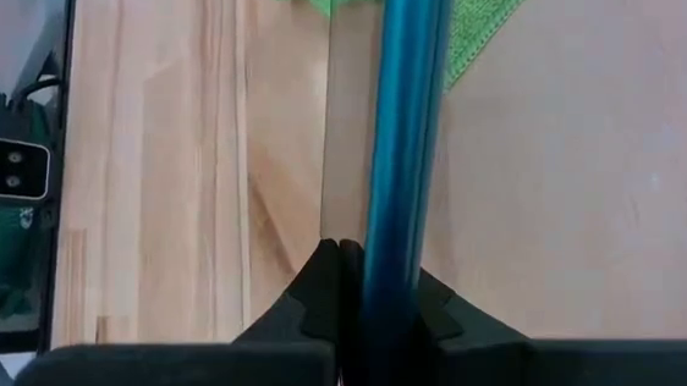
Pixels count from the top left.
- the surface at <412, 249>–the surface at <621, 172> distance: 0.095 metres.
- the surface at <412, 249> depth estimate: 0.065 metres.
- measured depth of the surface at <417, 111>: 0.060 metres.
- Euclidean distance the surface at <481, 133> to the surface at <417, 111>: 0.096 metres.
